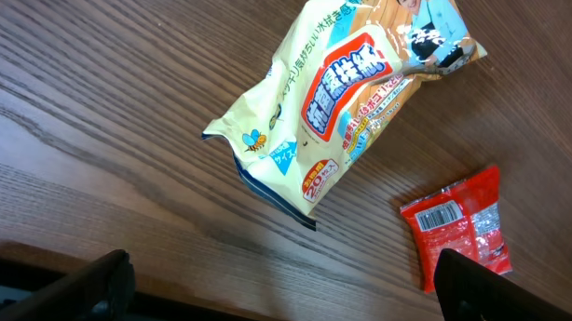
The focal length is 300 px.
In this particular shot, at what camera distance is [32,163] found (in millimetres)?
220

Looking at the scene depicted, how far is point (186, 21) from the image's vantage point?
0.21 meters

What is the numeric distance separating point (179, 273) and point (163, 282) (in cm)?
1.8

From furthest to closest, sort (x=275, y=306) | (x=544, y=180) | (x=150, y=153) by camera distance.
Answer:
1. (x=544, y=180)
2. (x=275, y=306)
3. (x=150, y=153)

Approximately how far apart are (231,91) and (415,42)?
0.451 ft

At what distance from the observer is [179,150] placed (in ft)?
0.80

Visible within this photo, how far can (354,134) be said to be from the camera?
0.829ft

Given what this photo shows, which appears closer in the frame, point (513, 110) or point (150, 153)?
point (150, 153)

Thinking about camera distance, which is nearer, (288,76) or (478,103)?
(288,76)

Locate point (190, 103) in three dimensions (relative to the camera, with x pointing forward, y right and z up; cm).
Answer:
(23.1, -7.3, 4.4)

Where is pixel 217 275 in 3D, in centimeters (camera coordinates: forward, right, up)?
(30.5, -6.9, -11.7)

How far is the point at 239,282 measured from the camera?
0.32 m

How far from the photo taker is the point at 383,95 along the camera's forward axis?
243 millimetres

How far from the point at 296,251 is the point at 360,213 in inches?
3.09

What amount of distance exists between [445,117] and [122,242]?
32.3 cm

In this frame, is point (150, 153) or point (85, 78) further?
point (150, 153)

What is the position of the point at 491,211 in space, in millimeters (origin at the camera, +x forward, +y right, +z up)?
(326, 223, -56)

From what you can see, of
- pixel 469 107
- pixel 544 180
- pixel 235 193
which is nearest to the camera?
pixel 235 193

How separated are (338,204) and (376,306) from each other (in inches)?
7.00

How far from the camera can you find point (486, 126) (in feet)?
1.02

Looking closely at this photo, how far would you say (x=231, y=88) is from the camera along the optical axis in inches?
9.20

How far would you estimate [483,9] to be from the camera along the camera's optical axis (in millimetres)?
259

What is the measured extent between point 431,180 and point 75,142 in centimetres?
33.1
